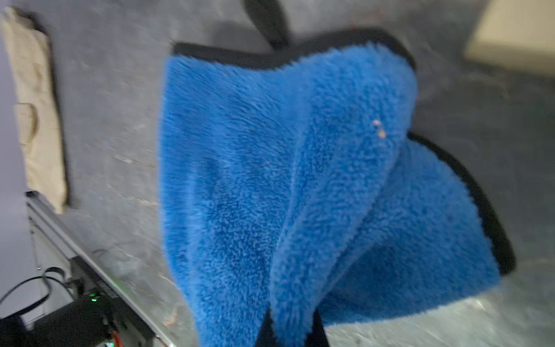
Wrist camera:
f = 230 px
From the viewpoint of this photo, the point at column 476, row 166 is 0.088 m away.
Looking through the camera, the point at column 153, row 279 is about 0.234 m away.
The camera's distance to the point at column 185, row 36 comes out to 0.156 m.
The actual distance between the point at column 276, row 309 and the point at column 185, row 36 is close to 0.164 m.
Along the camera's viewing axis, the point at column 145, row 308 is 0.257 m out.
